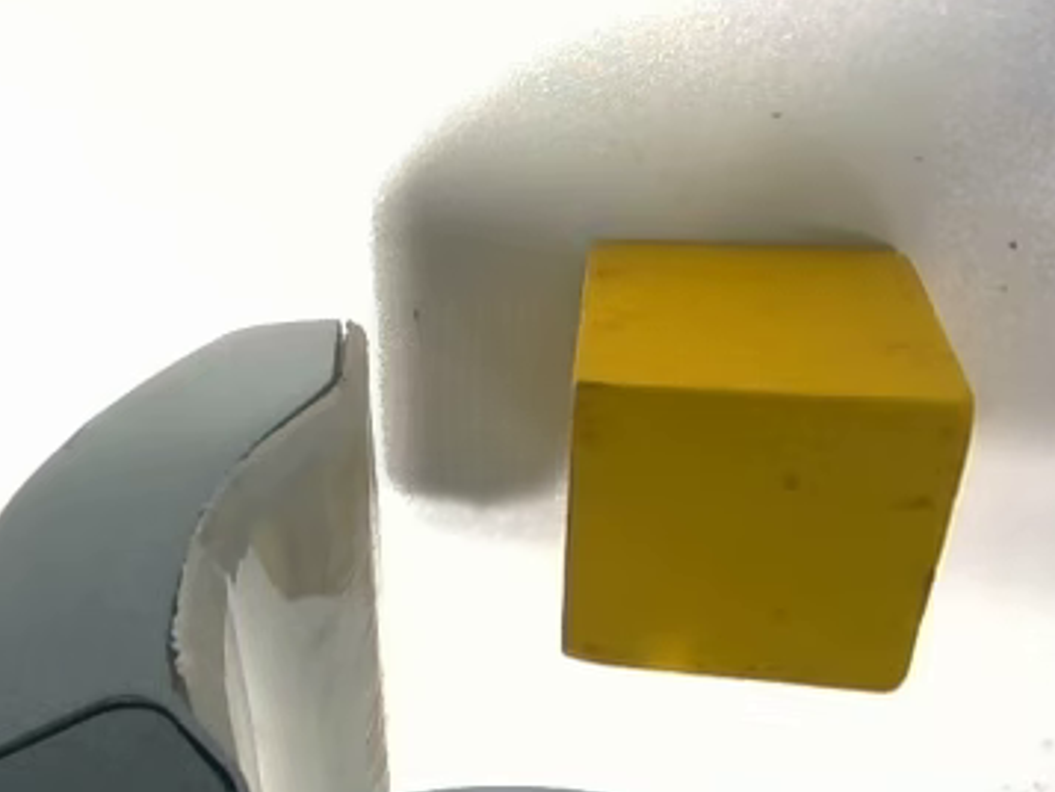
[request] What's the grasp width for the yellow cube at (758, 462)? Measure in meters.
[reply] Roughly 0.036 meters.
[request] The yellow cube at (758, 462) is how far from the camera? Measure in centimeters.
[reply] Roughly 10.9 centimeters.
